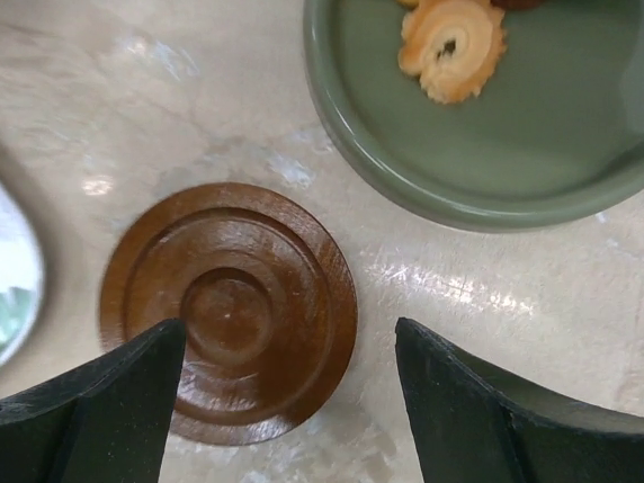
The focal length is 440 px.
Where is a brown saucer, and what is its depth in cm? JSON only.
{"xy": [232, 259], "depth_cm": 18.6}
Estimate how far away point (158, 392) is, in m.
0.12
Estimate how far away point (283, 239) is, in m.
0.18
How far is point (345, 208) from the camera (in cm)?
18.9
